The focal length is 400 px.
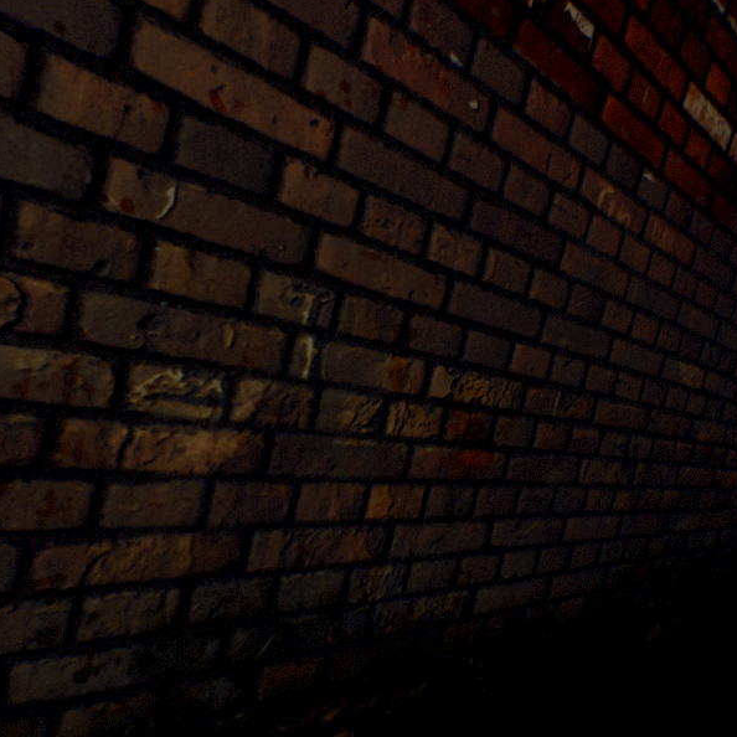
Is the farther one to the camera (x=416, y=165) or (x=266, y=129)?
(x=416, y=165)

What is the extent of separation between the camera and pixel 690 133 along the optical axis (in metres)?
1.13

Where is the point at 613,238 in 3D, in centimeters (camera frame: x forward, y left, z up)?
(107, -67, 35)

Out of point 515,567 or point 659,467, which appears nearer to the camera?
point 515,567

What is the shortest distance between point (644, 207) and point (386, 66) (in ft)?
2.83

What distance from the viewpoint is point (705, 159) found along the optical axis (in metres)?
1.20

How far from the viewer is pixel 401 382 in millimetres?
828

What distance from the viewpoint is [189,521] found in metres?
0.68

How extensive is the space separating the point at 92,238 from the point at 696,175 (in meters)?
1.59

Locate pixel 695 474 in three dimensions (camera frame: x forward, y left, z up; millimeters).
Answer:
(1562, -1292, -418)

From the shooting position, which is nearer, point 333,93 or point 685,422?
point 333,93

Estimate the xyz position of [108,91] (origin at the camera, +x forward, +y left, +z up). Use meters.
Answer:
(0.52, 0.35, 0.37)

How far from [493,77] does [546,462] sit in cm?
94

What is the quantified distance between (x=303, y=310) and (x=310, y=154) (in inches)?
10.3

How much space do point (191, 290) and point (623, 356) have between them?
1197 millimetres

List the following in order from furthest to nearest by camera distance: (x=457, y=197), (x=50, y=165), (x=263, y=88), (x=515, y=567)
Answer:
(x=515, y=567) > (x=457, y=197) > (x=263, y=88) > (x=50, y=165)

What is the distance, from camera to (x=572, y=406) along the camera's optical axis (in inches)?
43.9

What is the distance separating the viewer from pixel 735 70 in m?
1.17

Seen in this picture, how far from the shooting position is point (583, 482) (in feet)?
3.95

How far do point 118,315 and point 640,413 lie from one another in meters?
1.46

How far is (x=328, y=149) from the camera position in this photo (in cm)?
67

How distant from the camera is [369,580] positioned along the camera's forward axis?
88 cm

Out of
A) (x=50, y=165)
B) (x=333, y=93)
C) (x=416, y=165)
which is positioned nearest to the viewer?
(x=50, y=165)
